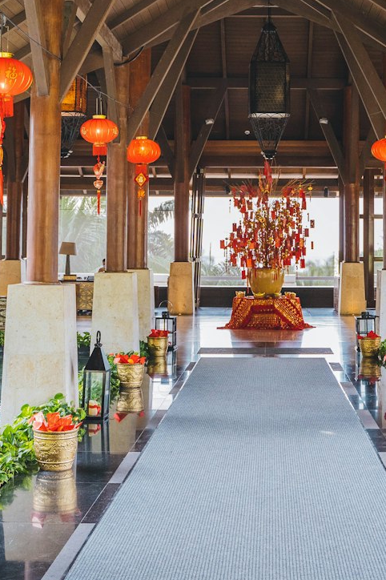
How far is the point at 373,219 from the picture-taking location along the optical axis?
1842 cm

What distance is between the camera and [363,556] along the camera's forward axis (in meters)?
4.26

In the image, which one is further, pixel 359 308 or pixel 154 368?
pixel 359 308

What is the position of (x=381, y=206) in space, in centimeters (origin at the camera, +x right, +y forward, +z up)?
(439, 1915, 193)

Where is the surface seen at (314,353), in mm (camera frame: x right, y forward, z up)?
(1669, 11592, -860)

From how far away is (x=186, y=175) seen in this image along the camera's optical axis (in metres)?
16.8

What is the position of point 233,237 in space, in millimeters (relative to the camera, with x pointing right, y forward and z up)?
(660, 13631, 858)

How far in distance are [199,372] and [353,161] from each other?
790 centimetres

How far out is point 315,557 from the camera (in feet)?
14.0

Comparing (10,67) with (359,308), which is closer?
(10,67)

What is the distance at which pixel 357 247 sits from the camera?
16929 millimetres

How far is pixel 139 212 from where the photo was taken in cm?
1269

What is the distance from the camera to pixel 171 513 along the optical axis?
4989mm

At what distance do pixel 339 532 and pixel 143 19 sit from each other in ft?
29.0

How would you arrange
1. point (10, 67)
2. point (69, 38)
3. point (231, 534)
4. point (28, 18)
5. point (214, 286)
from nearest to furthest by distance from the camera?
point (231, 534) → point (10, 67) → point (28, 18) → point (69, 38) → point (214, 286)

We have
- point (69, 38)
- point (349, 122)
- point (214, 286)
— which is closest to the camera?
point (69, 38)

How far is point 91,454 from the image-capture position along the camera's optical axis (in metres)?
6.32

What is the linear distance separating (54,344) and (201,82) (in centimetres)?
1071

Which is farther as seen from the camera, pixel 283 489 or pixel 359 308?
pixel 359 308

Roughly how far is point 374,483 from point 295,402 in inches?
106

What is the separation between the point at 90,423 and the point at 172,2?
6830 millimetres

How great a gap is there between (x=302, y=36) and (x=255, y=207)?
15.2ft

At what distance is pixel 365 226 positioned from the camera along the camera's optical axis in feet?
60.1
